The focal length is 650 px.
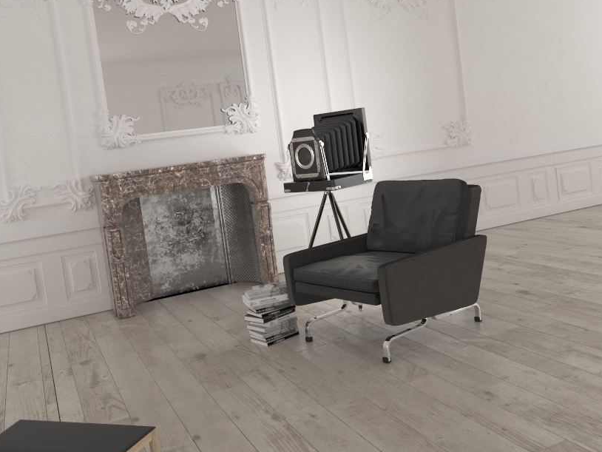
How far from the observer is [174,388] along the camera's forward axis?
3887 mm

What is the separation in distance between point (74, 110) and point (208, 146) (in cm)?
126

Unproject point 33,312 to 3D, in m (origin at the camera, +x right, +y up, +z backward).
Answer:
(-2.33, -0.75, -5.81)

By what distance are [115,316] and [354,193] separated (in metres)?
2.72

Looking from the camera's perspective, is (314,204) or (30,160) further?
(314,204)

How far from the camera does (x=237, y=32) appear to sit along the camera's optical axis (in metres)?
6.34

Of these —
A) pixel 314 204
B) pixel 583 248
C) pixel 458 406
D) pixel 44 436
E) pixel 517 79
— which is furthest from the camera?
pixel 517 79

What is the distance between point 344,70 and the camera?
6.82 metres

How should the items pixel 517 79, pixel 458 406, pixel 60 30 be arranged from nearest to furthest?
pixel 458 406
pixel 60 30
pixel 517 79

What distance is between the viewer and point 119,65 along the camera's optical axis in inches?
234

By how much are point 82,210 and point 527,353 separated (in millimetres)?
4015

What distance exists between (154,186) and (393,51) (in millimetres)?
3083

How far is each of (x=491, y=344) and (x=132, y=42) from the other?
13.6 feet

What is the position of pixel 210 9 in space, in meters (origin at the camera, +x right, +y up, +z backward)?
(-0.88, 2.10, -6.22)

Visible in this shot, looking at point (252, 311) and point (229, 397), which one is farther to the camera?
point (252, 311)

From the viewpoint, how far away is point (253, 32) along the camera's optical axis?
6402mm

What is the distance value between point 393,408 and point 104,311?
3.59 meters

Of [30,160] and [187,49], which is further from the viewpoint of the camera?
[187,49]

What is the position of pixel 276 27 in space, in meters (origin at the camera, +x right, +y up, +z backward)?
(-0.24, 2.00, -6.49)

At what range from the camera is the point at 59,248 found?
5.85 metres

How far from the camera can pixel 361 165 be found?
16.9ft

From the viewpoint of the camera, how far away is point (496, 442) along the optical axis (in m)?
2.77

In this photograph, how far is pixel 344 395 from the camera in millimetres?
3466
